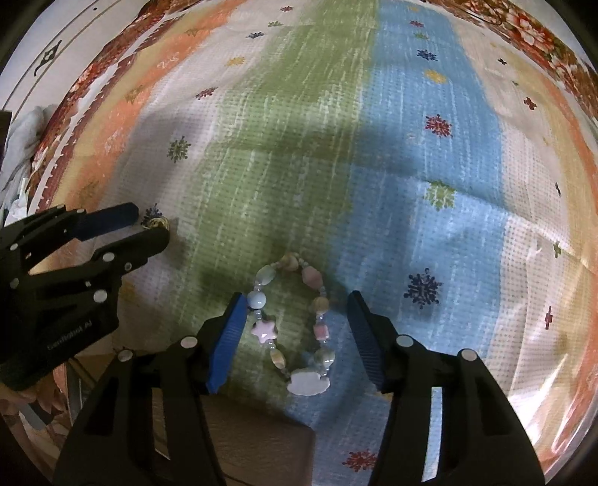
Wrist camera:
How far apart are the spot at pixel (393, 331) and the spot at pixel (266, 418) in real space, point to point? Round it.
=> Roughly 10 cm
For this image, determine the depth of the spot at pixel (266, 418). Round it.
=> Roughly 11 cm
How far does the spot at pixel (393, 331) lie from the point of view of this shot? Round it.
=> Roughly 8 cm
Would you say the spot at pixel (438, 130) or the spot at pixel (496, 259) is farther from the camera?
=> The spot at pixel (438, 130)
